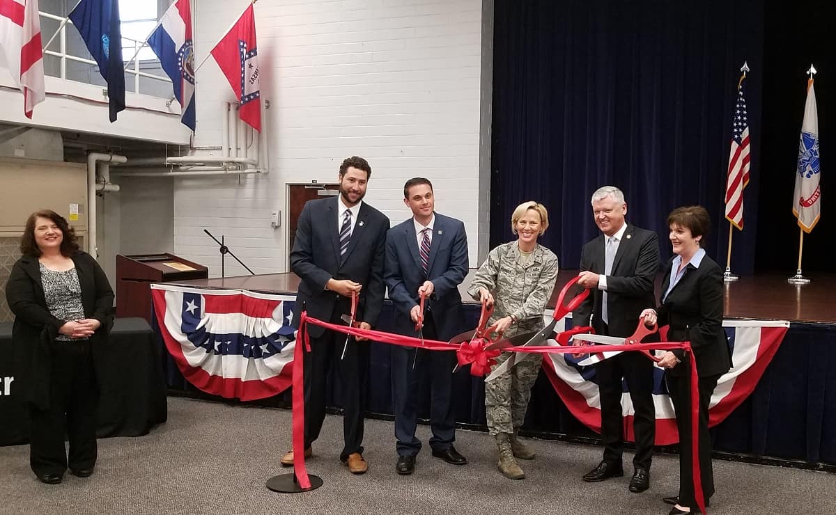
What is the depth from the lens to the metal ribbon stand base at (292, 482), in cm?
328.7
